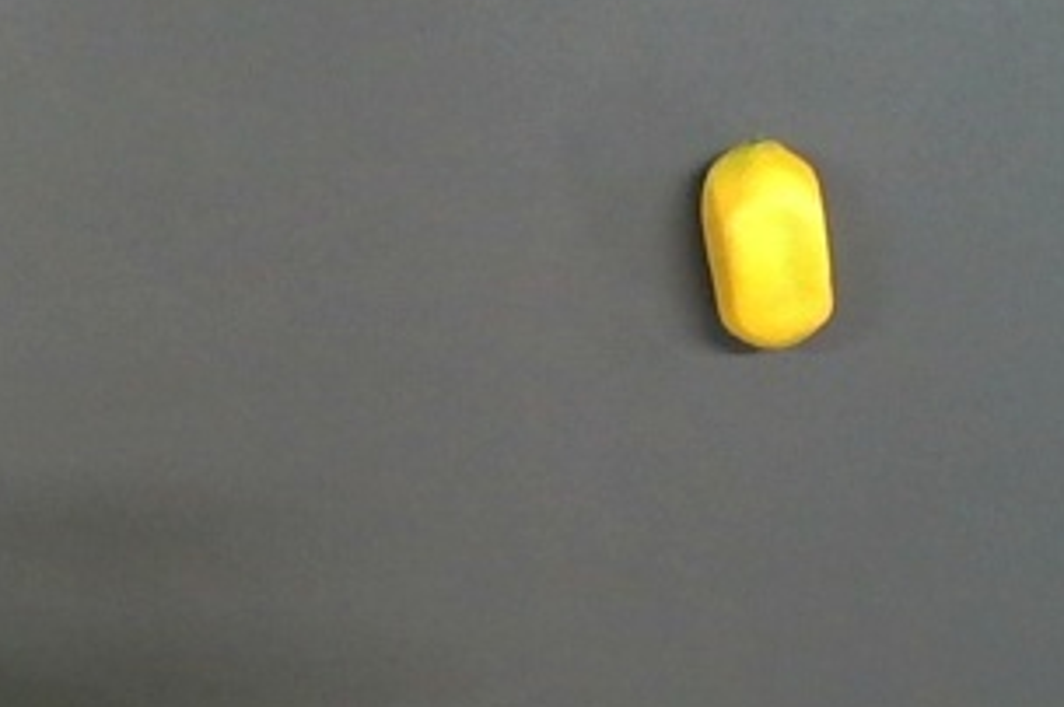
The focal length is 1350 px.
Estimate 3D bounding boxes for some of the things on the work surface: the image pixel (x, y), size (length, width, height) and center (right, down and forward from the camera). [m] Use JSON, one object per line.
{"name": "yellow block", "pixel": [761, 204], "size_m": [0.076, 0.043, 0.046], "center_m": [0.089, -0.043, 0.561]}

